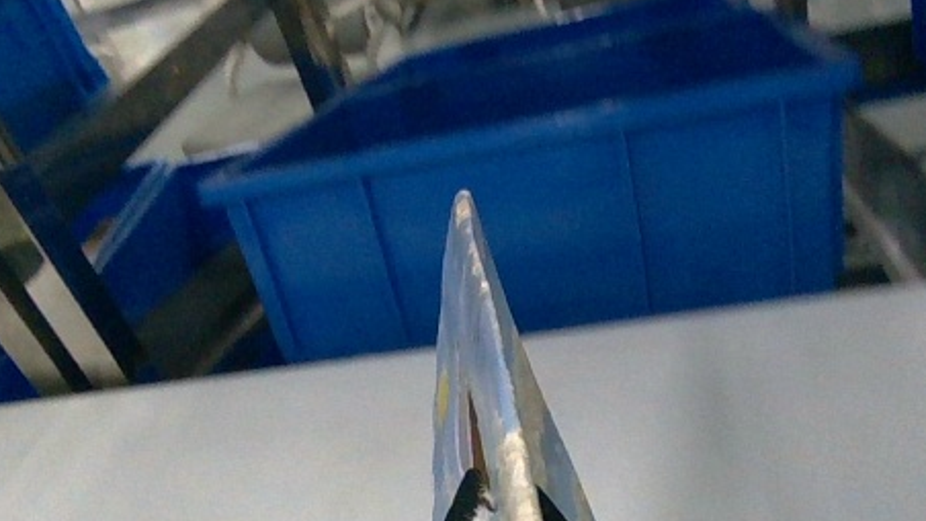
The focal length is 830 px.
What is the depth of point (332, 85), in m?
1.217
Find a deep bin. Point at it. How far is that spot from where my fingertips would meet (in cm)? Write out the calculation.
Where the fingertips would meet: at (493, 500), depth ≈ 10.0 cm
Deep bin: at (652, 171), depth ≈ 55.9 cm
Forward = object depth - fingertip depth = 55.9 - 10.0 = 45.9 cm
Right of the fingertips ≈ 14.7 cm
Down from the fingertips ≈ -12.0 cm
Total distance = √(forward² + right² + down²) = √(45.9² + 14.7² + (-12.0)²) = 49.7 cm
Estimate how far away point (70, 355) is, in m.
0.705
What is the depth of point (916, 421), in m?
0.420
